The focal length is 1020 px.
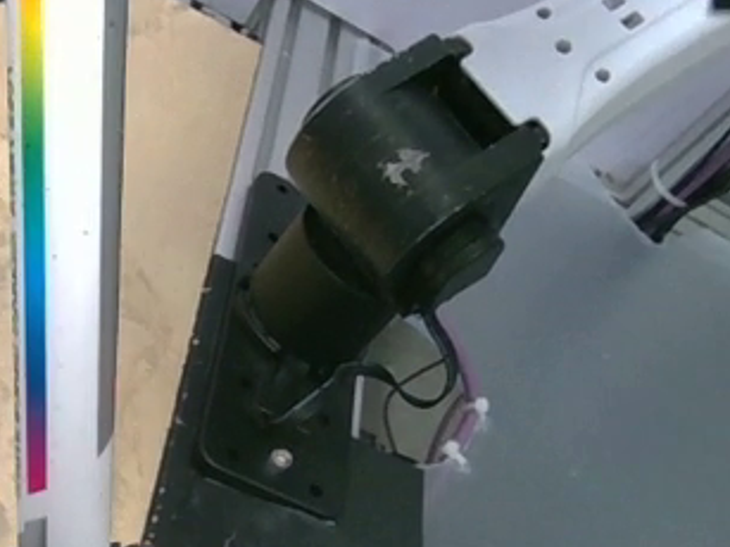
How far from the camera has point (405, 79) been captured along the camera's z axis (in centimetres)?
40.5

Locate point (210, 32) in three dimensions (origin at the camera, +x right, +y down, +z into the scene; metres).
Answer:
(-0.097, -0.147, 0.642)

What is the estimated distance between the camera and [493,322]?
1.969 feet

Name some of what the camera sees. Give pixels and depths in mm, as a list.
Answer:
- marker (70, 246): 89 mm

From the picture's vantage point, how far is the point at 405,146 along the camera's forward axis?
394 millimetres

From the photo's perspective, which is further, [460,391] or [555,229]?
[555,229]

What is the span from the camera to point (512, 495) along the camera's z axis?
51.5cm

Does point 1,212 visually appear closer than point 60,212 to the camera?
No

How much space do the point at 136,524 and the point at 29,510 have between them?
30.2cm

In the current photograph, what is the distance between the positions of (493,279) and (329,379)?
0.184m

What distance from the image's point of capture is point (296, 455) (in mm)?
442

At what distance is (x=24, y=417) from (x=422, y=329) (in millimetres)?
459

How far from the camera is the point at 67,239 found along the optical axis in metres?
0.089

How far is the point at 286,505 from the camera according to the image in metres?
0.428

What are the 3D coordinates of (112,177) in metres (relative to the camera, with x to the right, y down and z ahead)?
(-0.023, -0.009, 0.090)

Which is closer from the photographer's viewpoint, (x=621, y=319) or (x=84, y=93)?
(x=84, y=93)

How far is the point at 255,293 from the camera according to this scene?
1.549ft

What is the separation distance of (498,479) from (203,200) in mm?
203
